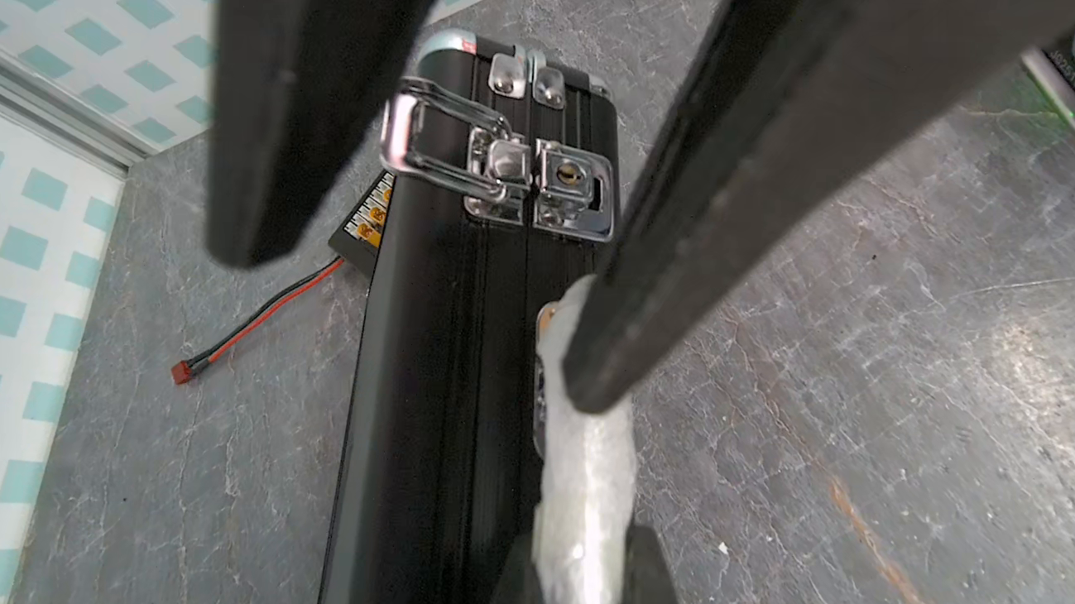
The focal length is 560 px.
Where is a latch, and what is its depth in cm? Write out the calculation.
Location: (503, 173)
Edge pixels: (478, 218), (515, 133)
Size in pixels = sqrt((515 - 478)**2 + (218 - 133)**2) = 93 px
True size ~ 2.6 cm
Distance = focal length * true size / size in pixels = 560 * 2.6 / 93 = 15.7 cm
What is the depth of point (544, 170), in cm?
15.5
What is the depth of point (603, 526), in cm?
8.1
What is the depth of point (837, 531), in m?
0.243
